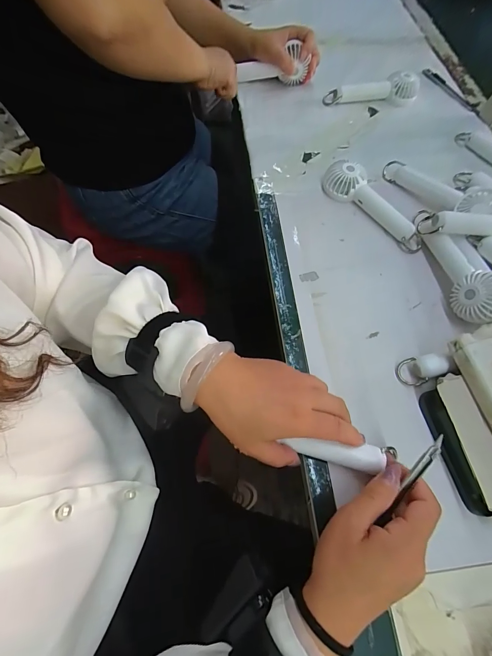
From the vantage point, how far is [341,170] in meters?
0.441

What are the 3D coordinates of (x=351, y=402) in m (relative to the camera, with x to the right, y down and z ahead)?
(0.114, 0.081, 0.346)

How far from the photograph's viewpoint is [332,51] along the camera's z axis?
621mm

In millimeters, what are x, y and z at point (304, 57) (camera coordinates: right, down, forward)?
(95, -440, 516)

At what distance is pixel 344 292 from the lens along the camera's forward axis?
1.277ft

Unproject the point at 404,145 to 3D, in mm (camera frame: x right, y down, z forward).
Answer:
(251, -290, 503)

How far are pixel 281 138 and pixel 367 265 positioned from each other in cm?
25.3

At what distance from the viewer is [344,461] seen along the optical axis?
292 mm

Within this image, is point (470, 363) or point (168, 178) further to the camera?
point (168, 178)

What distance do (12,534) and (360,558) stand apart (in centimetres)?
22.4

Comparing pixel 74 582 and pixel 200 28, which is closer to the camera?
pixel 74 582

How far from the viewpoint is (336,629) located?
0.724ft

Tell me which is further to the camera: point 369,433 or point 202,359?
point 369,433

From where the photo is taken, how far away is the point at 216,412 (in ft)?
0.841

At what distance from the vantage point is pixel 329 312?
37.7 cm

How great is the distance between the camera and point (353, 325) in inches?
14.63

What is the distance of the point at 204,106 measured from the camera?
149.4 cm

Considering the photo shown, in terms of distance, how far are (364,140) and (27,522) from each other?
1.986ft

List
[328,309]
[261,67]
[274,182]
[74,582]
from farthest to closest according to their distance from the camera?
[261,67] > [274,182] > [328,309] > [74,582]

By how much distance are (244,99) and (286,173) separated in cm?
18.0

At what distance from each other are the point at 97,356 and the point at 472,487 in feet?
1.200

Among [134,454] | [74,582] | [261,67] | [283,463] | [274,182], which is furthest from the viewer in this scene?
[261,67]

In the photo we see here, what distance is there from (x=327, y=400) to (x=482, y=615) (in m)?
0.215
